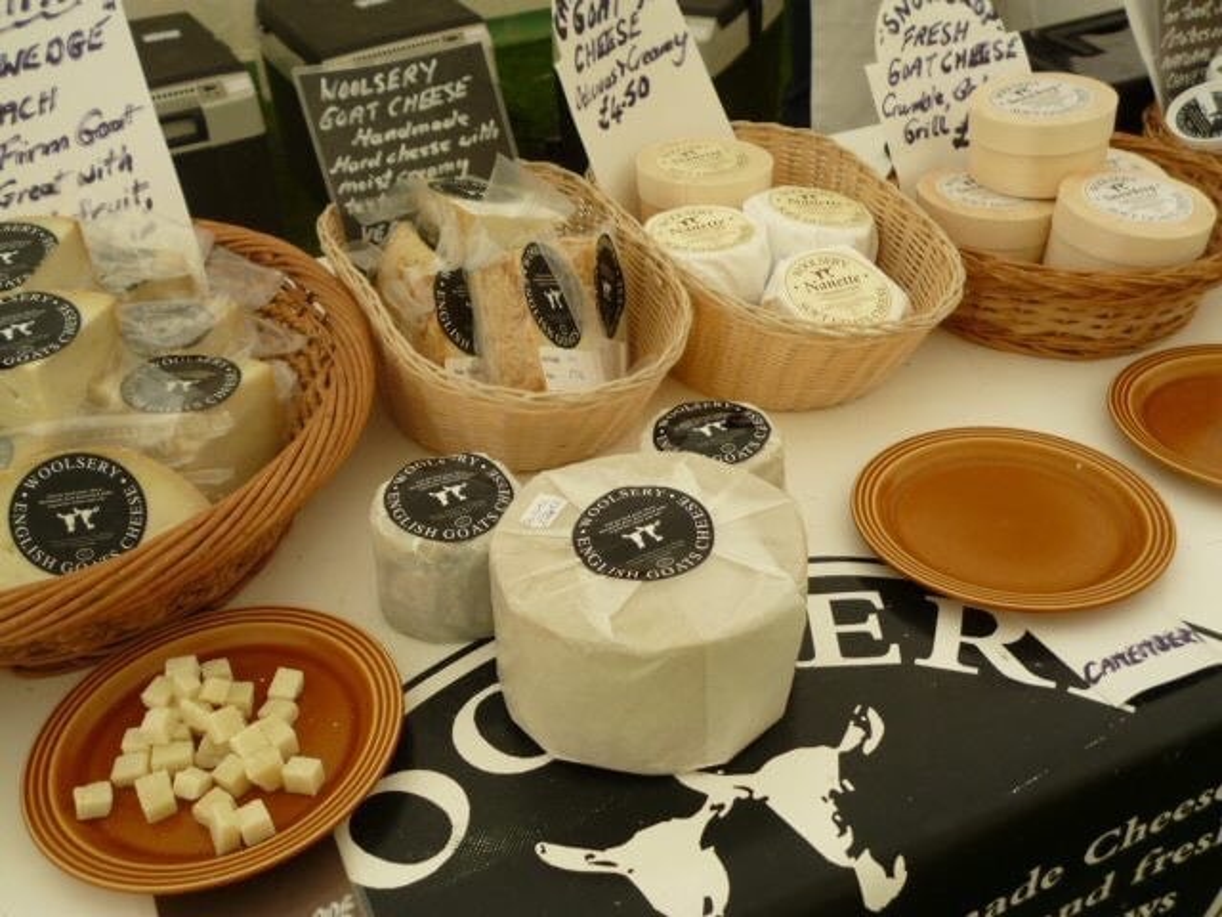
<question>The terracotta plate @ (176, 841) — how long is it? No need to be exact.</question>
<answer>23 cm</answer>
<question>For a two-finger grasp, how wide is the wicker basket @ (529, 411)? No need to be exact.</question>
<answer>20 cm</answer>
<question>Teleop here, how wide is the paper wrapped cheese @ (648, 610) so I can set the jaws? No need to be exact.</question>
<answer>18 cm</answer>
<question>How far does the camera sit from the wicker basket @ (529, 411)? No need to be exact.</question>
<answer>113 cm</answer>
